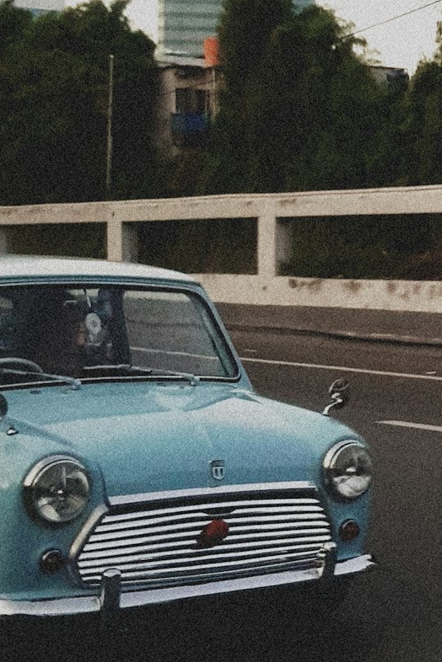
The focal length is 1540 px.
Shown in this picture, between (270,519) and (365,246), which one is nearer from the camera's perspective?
(270,519)

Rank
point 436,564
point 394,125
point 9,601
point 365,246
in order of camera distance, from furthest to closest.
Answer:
point 394,125 > point 365,246 > point 436,564 > point 9,601

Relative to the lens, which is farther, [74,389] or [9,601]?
[74,389]

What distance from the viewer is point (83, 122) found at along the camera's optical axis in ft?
212

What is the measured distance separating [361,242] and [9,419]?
1436 centimetres

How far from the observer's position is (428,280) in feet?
58.1

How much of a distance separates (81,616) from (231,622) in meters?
1.10

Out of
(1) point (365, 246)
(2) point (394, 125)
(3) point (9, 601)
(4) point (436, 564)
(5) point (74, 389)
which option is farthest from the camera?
(2) point (394, 125)

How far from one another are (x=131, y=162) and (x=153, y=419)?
214 feet

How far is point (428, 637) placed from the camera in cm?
545

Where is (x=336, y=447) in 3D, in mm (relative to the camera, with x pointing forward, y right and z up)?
(5218, 391, -394)

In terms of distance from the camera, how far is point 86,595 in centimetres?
468

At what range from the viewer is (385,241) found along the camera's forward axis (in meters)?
18.8

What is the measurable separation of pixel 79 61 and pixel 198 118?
7.04m

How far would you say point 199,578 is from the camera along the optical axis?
4813mm

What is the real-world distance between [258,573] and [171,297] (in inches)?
57.9

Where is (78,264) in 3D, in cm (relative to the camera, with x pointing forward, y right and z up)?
(599, -56, 26)

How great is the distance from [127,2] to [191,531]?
7148cm

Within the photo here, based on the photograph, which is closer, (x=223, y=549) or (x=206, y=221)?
(x=223, y=549)

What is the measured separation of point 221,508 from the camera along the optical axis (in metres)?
4.86

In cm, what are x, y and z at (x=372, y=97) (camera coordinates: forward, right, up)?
(5247, 517, 800)

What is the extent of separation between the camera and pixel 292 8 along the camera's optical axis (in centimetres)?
5535

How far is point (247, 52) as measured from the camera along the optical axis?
5561 centimetres
